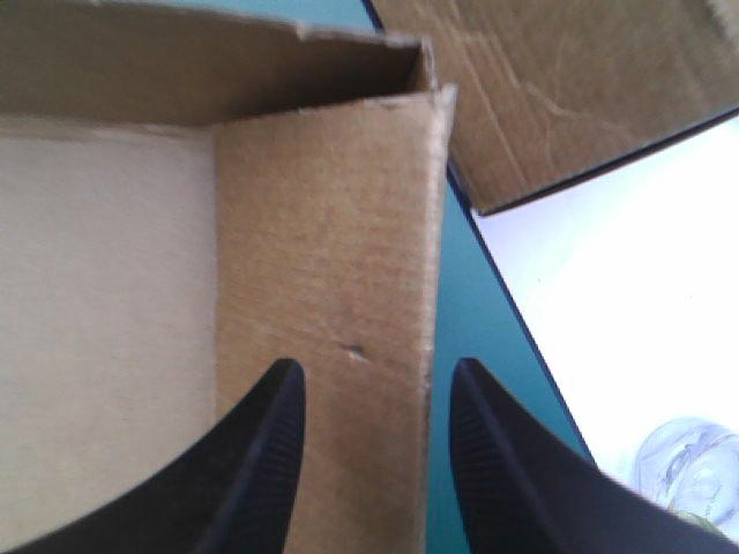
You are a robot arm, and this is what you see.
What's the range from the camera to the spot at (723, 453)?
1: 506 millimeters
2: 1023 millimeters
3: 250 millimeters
3
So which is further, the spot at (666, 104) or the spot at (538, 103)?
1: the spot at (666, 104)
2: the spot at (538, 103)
2
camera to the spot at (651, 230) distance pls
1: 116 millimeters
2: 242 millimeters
2
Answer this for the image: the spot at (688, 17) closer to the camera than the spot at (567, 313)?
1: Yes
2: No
1
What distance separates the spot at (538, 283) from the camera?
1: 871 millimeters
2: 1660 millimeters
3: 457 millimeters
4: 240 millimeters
4
